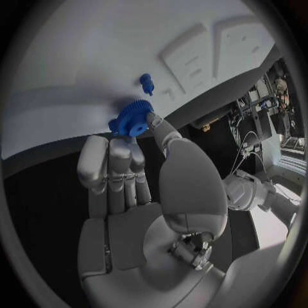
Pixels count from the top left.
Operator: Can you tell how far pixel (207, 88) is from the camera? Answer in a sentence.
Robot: The camera is separated from pixel (207, 88) by 5.9 inches.
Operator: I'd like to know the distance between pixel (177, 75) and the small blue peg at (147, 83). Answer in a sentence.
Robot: Measured point to point, pixel (177, 75) and the small blue peg at (147, 83) are 1.7 inches apart.
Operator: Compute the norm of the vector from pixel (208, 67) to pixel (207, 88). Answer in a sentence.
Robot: The distance separating pixel (208, 67) and pixel (207, 88) is roughly 3.2 inches.
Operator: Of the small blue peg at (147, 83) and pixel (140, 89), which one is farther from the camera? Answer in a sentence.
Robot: Between pixel (140, 89) and the small blue peg at (147, 83), the one lying at greater depth is pixel (140, 89).
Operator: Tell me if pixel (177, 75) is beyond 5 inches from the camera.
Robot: no
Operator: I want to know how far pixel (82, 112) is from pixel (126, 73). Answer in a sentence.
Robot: Pixel (82, 112) and pixel (126, 73) are 2.8 inches apart.
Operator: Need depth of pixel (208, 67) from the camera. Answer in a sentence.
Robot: Along the camera's viewing axis, pixel (208, 67) is 3.3 inches out.
